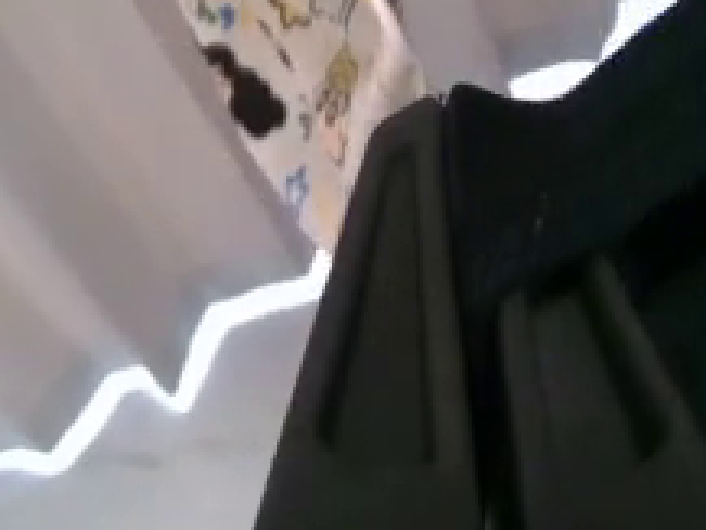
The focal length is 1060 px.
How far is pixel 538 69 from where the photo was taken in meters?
1.60

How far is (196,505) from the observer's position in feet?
4.34

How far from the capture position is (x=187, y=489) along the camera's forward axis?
4.419 feet

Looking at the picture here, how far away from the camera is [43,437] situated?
1459mm

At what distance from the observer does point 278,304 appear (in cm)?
148.1

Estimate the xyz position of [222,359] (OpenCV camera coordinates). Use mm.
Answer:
(-177, 127, 1452)

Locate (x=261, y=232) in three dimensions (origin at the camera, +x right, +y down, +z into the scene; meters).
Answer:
(-0.130, -0.045, 1.498)

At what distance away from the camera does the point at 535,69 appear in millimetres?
1597

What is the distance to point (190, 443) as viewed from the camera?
1.39 m

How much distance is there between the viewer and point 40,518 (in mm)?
1389

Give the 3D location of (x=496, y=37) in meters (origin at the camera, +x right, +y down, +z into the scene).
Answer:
(0.207, -0.331, 1.527)

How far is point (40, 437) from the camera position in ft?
4.79
